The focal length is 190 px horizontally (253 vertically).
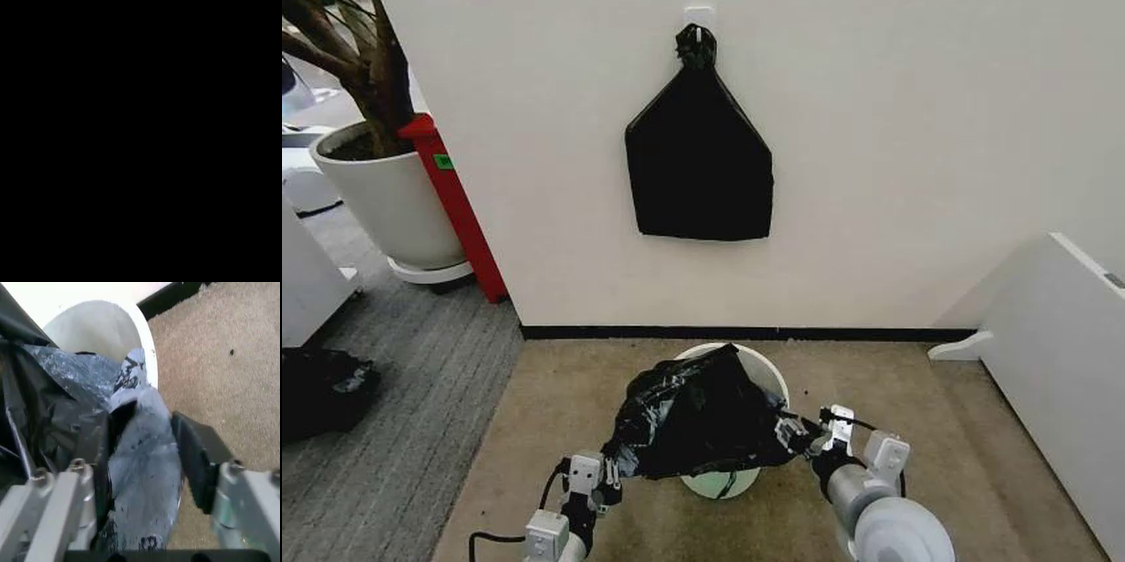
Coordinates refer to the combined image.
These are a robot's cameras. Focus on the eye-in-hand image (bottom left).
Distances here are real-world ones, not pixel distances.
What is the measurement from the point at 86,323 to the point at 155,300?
1.059ft

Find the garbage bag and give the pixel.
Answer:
[52,393]

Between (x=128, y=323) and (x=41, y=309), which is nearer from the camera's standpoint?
(x=128, y=323)

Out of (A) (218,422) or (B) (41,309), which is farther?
(B) (41,309)

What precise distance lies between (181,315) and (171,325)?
1.24 inches

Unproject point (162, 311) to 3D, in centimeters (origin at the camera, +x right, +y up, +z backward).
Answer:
(6.4, 24.0, -55.6)

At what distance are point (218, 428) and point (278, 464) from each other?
0.344ft

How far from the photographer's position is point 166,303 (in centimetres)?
54.2

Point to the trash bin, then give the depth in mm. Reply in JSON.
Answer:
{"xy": [98, 329], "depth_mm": 272}

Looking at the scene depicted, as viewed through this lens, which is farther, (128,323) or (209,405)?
(209,405)

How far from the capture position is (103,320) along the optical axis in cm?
25.5

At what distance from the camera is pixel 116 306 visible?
0.718 feet

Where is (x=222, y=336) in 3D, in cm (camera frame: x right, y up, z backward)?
(19.3, 15.0, -46.5)

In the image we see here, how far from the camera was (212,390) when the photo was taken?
0.434 metres

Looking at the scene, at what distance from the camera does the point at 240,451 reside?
0.373m

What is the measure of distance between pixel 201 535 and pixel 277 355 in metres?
0.308

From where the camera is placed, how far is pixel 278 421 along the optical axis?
1.209ft

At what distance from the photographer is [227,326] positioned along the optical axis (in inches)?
18.44

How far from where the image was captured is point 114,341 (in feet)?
0.888
